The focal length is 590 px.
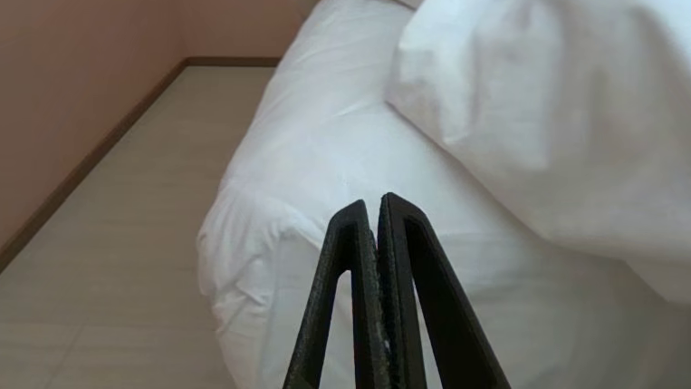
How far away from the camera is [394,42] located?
823 millimetres

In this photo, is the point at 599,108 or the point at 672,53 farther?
the point at 599,108

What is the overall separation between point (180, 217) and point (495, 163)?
1.232 metres

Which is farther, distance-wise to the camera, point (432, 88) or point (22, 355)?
point (22, 355)

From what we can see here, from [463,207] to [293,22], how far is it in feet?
7.611

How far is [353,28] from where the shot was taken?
89.8 centimetres

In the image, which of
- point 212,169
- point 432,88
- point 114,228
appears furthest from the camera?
point 212,169

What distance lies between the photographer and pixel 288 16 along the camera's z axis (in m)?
2.623

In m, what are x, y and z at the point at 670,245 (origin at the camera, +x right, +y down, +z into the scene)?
(0.176, 0.028, 0.322)

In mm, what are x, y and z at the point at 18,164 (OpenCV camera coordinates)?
(-790, -72, 1396)

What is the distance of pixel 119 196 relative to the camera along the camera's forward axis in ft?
5.335

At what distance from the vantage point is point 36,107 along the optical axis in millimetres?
1480

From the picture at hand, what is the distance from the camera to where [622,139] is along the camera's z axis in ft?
1.129

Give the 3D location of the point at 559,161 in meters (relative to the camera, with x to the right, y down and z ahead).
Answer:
(0.137, -0.020, 0.386)

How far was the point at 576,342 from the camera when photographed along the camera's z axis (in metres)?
0.466

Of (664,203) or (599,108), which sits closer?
(664,203)

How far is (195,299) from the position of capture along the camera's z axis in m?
1.224

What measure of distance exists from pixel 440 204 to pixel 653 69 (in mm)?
188

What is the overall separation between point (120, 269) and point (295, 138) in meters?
0.934

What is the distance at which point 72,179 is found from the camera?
1651mm

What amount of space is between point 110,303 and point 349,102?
0.843 meters

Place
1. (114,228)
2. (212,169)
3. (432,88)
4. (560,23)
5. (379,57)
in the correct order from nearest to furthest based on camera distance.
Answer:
1. (560,23)
2. (432,88)
3. (379,57)
4. (114,228)
5. (212,169)

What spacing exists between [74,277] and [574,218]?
3.925ft
